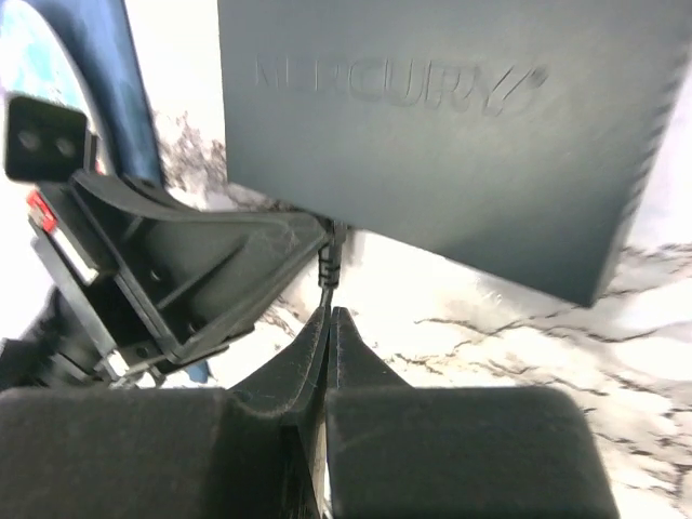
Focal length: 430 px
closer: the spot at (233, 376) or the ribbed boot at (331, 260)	ribbed boot at (331, 260)
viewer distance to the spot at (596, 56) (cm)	9
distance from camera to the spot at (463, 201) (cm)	12
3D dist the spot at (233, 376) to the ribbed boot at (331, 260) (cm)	18
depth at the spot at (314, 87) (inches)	6
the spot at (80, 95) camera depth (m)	0.28
